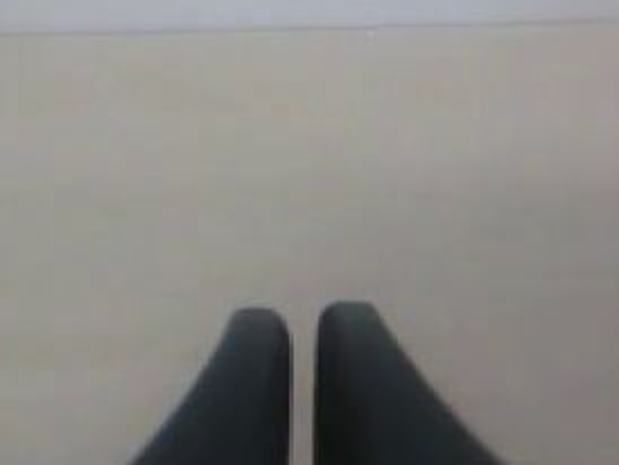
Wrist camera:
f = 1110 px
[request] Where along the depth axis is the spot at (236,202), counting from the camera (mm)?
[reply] 521 millimetres
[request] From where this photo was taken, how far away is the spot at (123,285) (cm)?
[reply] 47.1 centimetres
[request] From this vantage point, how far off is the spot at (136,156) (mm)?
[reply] 560 millimetres
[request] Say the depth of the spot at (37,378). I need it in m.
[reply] 0.425 metres
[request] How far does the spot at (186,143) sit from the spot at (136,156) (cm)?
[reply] 2.7 centimetres
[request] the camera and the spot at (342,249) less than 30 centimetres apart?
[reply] nope
